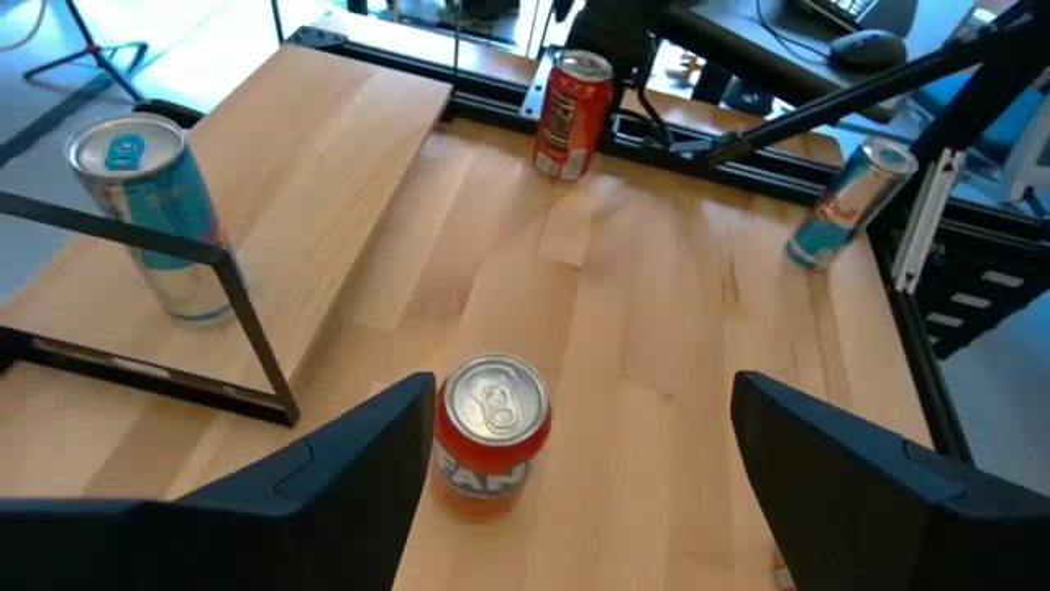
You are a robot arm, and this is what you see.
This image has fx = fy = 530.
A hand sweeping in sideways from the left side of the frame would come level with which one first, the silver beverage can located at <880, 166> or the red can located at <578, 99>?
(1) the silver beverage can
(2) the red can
(2) the red can
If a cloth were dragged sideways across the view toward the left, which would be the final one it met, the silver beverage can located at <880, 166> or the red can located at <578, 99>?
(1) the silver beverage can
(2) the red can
(2) the red can
